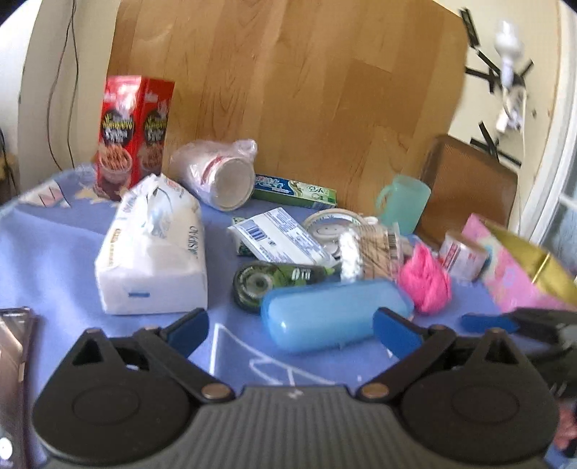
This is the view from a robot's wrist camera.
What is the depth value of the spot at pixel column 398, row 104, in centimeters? 45.8 cm
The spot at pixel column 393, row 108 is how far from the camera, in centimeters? 46.3 cm
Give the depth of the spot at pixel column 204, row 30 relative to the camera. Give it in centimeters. 35.5 cm
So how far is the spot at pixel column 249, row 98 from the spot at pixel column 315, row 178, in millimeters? 209 mm
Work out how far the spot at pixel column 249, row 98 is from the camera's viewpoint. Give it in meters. 0.442 m
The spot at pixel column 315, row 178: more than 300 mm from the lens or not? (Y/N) Y
